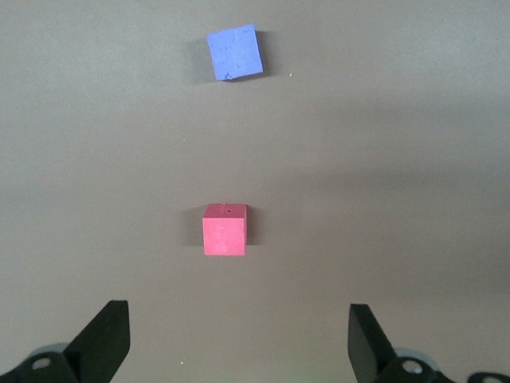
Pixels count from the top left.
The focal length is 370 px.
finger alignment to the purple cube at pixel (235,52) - left 1 in, up 8 in
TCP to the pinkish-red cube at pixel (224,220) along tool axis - 15 in
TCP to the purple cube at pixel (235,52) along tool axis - 13 in
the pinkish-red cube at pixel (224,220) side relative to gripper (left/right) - left
